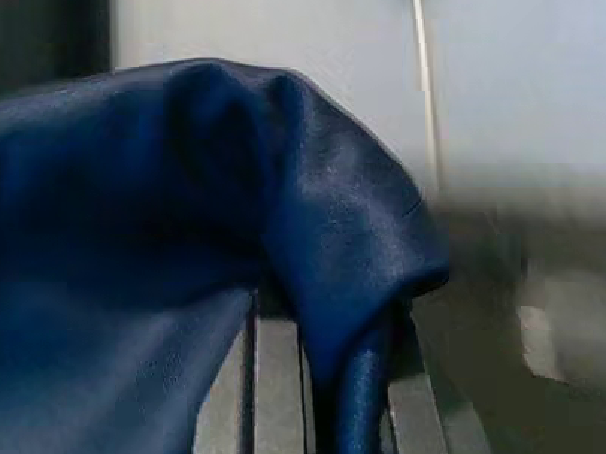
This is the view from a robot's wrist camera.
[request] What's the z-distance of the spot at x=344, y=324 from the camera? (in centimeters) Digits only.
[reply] 7.7
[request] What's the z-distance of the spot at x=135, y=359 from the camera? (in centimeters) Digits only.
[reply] 10.2
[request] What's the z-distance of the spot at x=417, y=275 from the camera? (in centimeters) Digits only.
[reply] 7.6
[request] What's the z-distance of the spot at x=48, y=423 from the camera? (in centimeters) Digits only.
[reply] 10.0
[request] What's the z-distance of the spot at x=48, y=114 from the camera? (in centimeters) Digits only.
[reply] 10.1
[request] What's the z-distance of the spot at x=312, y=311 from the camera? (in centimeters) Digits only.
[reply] 7.9
